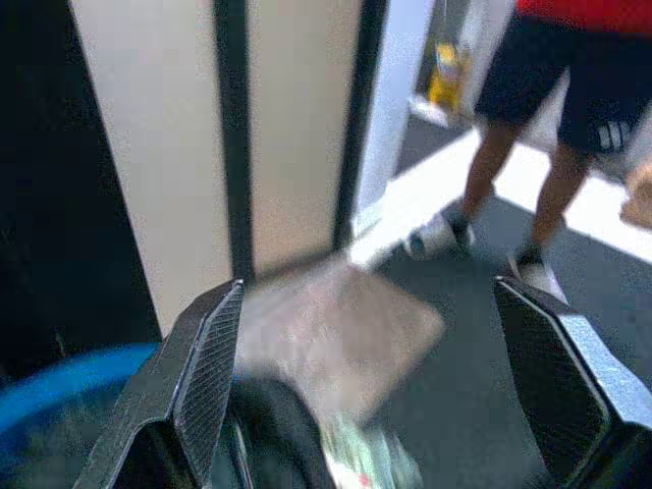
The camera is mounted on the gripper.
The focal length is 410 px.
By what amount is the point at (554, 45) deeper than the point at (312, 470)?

58.5 centimeters

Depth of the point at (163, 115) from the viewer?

70.3 centimeters

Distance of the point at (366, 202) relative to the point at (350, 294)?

28.6 centimeters

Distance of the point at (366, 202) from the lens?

125.9 centimeters

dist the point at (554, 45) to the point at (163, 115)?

83.7 centimeters

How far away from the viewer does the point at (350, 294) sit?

118.5 centimeters

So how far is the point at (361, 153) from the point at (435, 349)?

54.4 centimeters

